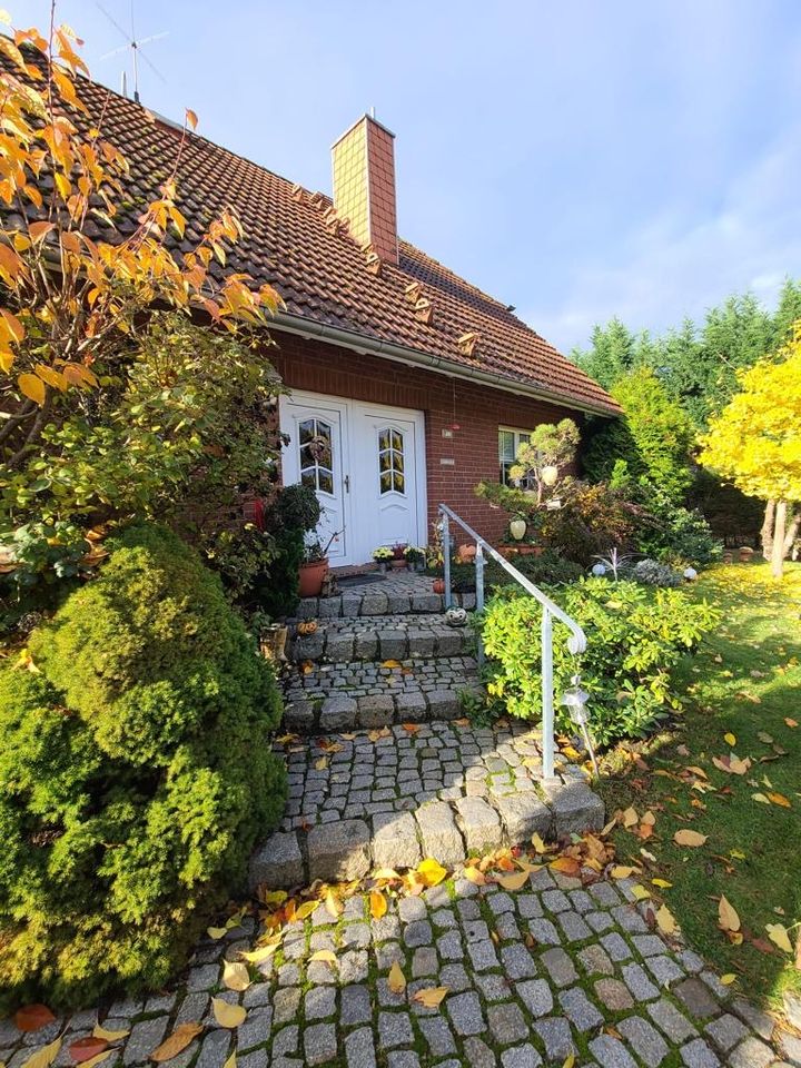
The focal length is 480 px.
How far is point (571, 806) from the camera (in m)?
2.34
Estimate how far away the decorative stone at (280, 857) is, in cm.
206.1
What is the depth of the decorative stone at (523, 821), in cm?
227.3
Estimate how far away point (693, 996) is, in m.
1.61
